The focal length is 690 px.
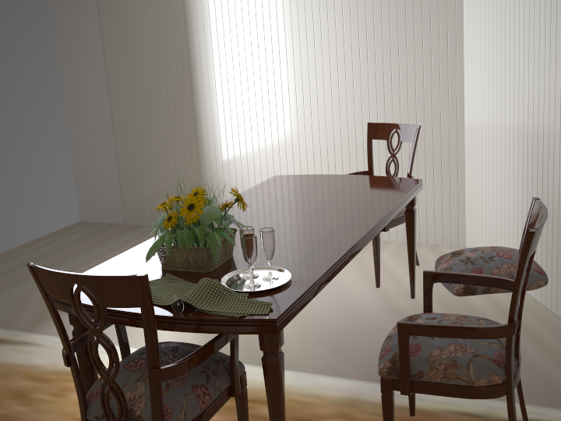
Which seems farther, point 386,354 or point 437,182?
point 437,182

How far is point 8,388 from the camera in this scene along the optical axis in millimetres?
3105

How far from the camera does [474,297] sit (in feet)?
12.0

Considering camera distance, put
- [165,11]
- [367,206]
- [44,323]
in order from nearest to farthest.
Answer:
[367,206]
[44,323]
[165,11]

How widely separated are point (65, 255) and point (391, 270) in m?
2.33

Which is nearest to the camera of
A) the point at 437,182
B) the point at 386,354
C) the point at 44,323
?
the point at 386,354

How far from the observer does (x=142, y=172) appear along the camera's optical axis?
5.43 metres

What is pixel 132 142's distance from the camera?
5401 millimetres

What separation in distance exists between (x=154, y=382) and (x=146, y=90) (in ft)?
12.6

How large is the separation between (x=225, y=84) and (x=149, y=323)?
11.5ft

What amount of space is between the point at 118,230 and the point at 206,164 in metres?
0.93

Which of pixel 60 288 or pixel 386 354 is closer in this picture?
pixel 60 288

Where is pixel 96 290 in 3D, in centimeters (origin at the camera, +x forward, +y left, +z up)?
(159, 42, -18)

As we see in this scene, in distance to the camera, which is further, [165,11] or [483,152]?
[165,11]

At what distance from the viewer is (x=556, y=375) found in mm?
2826

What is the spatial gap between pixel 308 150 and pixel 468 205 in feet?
3.80

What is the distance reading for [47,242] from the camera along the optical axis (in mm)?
5311

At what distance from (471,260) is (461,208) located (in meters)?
2.03

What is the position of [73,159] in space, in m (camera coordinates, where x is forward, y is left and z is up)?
(5.71, 1.69, 0.42)

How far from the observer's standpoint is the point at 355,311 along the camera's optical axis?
142 inches

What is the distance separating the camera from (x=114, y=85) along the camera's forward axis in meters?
5.33

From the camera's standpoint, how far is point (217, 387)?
1869 mm

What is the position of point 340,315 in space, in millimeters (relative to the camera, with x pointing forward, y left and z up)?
(3583, -310, -542)
